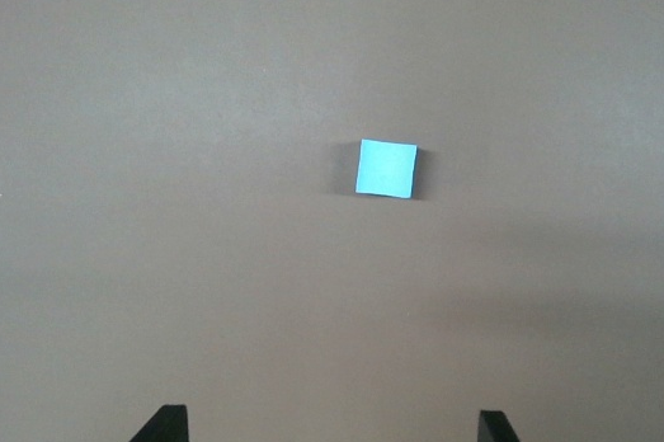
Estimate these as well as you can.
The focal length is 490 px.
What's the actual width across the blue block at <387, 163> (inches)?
2.3 in
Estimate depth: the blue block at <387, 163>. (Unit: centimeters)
53.7 cm
